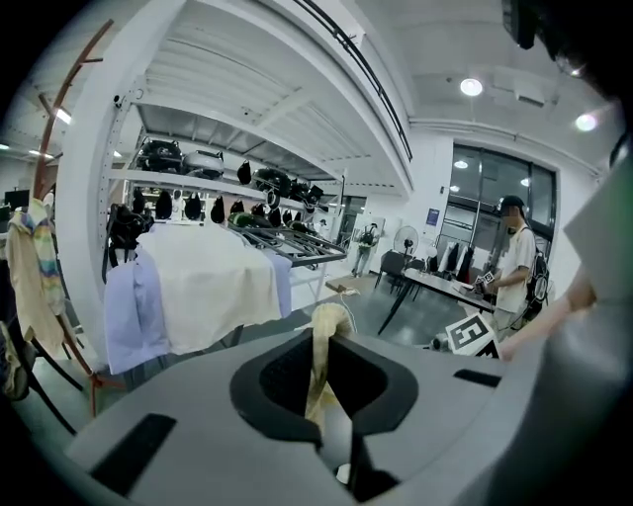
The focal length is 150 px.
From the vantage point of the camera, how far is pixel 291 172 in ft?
5.721

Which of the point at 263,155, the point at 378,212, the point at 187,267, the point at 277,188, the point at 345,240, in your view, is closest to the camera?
the point at 187,267

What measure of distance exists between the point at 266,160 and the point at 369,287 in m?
2.777

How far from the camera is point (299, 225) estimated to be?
1.662 metres

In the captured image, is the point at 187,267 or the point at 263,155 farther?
the point at 263,155

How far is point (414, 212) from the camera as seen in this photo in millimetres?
3750

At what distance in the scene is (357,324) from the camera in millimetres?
1611

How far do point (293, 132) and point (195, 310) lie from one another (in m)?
3.196

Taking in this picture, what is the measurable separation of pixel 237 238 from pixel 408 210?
467.9 cm

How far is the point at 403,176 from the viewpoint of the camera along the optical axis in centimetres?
287.3

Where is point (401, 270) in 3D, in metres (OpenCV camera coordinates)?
(1.541, 0.285, 2.463)

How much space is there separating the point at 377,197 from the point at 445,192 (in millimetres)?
2040

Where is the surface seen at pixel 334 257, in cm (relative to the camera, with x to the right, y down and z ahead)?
(7.8, 1.2, 58.7)

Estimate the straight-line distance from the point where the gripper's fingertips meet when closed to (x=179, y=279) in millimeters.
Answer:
250

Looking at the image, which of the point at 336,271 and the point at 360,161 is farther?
the point at 336,271

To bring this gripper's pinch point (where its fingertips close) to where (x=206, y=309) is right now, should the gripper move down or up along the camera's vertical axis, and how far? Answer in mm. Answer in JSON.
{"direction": "down", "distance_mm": 48}

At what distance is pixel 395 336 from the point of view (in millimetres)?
1480

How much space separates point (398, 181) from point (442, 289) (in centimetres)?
280.7

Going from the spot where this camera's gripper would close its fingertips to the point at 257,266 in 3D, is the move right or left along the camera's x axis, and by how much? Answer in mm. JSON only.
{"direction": "left", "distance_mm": 134}

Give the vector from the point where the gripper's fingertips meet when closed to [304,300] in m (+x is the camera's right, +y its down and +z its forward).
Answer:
(-0.153, 0.565, 1.820)

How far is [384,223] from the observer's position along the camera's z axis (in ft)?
13.296

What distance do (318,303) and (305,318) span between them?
15.65 inches

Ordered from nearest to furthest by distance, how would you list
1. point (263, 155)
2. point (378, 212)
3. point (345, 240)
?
point (263, 155) → point (378, 212) → point (345, 240)

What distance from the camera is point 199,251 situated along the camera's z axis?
0.299 meters

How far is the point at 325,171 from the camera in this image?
1.395 metres

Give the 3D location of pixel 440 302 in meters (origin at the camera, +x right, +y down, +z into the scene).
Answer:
(2.742, 1.062, 2.625)

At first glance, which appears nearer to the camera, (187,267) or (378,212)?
(187,267)
